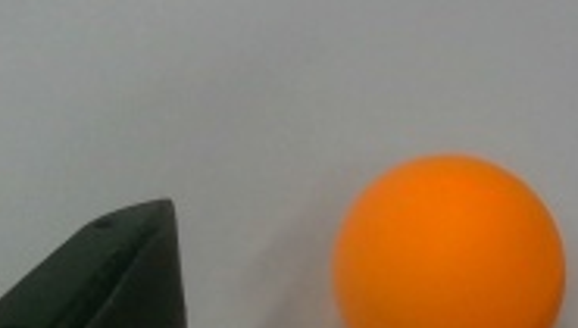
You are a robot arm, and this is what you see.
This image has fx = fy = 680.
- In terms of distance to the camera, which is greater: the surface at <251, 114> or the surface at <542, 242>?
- The surface at <251, 114>
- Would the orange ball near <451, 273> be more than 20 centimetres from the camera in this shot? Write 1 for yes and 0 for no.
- 0
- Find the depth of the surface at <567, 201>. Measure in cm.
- 15.1 centimetres
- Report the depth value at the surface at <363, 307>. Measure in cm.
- 10.7 centimetres
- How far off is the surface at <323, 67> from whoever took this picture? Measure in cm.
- 18.0 centimetres
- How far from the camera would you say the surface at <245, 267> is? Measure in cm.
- 13.9 centimetres
